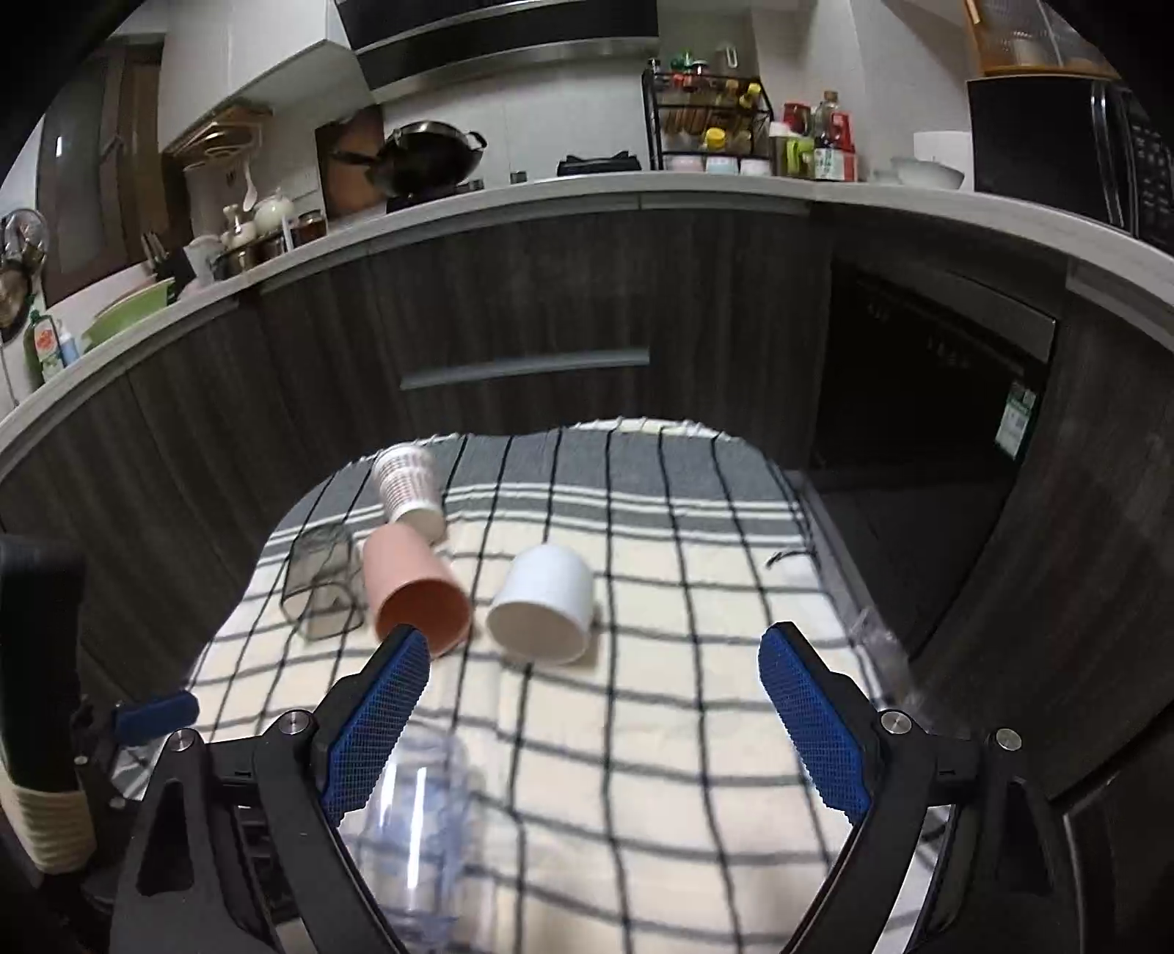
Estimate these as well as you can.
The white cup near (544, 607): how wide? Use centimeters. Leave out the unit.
6.4
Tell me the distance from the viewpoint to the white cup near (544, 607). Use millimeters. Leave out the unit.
270
